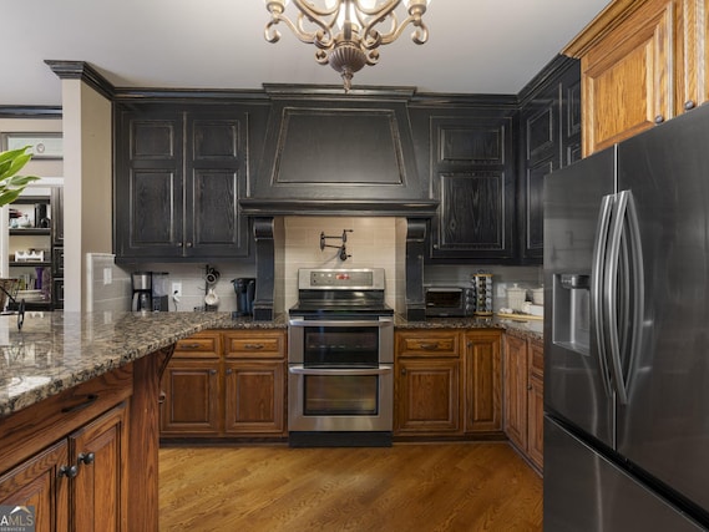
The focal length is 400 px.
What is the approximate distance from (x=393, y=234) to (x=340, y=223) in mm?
461

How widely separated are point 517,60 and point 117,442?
2.95 m

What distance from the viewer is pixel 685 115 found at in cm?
104

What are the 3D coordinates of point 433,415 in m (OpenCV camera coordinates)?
(0.56, 1.07, 2.83)

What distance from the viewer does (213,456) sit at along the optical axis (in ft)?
8.70

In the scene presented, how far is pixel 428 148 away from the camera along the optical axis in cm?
310

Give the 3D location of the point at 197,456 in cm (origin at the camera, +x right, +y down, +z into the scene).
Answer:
(-105, 128, 265)

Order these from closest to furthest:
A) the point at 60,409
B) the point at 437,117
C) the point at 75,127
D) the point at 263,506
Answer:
the point at 60,409, the point at 263,506, the point at 75,127, the point at 437,117

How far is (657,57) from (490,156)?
1615 millimetres

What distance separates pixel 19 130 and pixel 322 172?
261 centimetres

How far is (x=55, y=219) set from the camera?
391cm

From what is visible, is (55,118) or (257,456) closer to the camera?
(257,456)

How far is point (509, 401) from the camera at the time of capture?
2.79 metres

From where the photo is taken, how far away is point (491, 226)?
3.13 m

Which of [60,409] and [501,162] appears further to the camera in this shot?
[501,162]

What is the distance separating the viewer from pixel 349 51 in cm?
139

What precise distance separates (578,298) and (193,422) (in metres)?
2.55

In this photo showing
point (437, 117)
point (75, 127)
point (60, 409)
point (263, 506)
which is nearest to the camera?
point (60, 409)

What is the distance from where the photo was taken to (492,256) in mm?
3131

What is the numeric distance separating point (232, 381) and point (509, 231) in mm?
2376

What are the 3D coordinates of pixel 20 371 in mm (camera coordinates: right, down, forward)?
(-660, 209, 782)

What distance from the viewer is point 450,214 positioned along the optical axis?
3.12 m

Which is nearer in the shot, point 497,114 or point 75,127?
point 75,127
